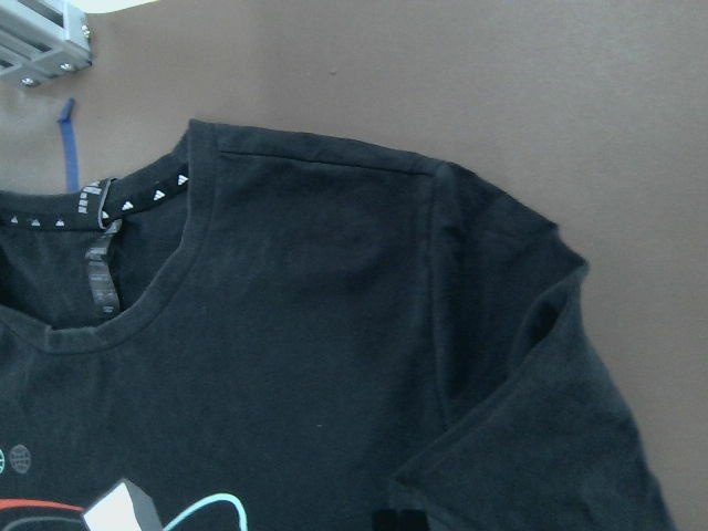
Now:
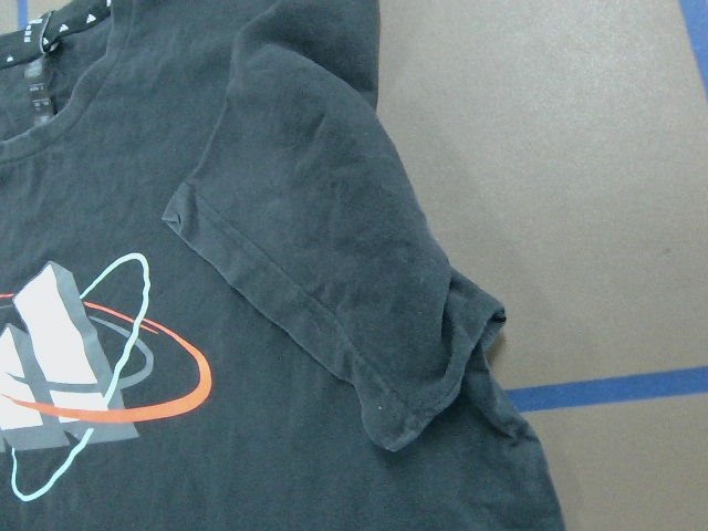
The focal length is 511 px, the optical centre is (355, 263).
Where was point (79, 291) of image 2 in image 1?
[161, 523]
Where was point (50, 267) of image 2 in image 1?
[124, 486]
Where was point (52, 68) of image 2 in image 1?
[114, 247]
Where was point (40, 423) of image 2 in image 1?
out of view
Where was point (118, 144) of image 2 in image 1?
[202, 359]
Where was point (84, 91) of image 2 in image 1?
[157, 289]
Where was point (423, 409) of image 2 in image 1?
out of view
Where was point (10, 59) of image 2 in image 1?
[60, 223]
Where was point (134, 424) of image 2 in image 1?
out of view
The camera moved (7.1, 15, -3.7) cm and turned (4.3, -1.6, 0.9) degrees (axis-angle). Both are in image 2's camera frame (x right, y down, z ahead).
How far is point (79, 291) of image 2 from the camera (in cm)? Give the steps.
Same point in image 1: (161, 523)
Lens distortion: small
Corrected for the turn = (161, 523) rotated by (-4.3, 1.6, -0.9) degrees = (174, 573)
Parallax in y = 573 - 291 = 282 px
Pixels from centre = 573 - 263 = 310 px
Depth = (focal length * move down - pixels from centre * move ahead) / parallax = (511 * 15 - 310 * (-3.7)) / 282 = (7665 - (-1147)) / 282 = 8812 / 282 = 31.2 cm
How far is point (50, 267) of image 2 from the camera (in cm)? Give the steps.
Same point in image 1: (124, 486)
Lens distortion: small
Corrected for the turn = (124, 486) rotated by (-4.3, 1.6, -0.9) degrees = (137, 534)
Parallax in y = 534 - 267 = 267 px
Pixels from centre = 534 - 263 = 271 px
Depth = (focal length * move down - pixels from centre * move ahead) / parallax = (511 * 15 - 271 * (-3.7)) / 267 = (7665 - (-1002.7)) / 267 = 8667.7 / 267 = 32.5 cm
